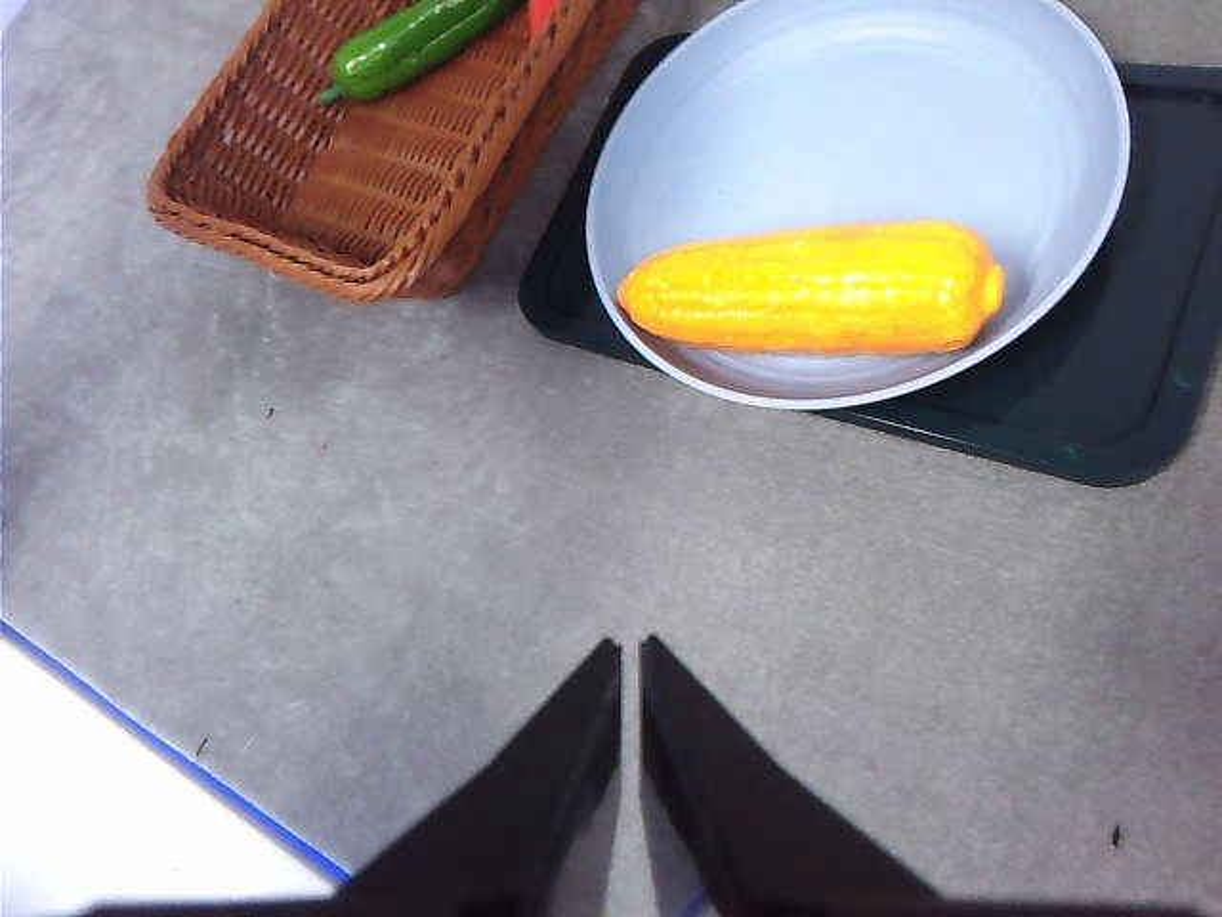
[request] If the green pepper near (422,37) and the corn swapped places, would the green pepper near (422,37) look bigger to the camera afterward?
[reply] Yes.
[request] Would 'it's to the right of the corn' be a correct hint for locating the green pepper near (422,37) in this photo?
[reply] No.
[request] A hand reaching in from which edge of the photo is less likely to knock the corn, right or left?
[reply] Left.
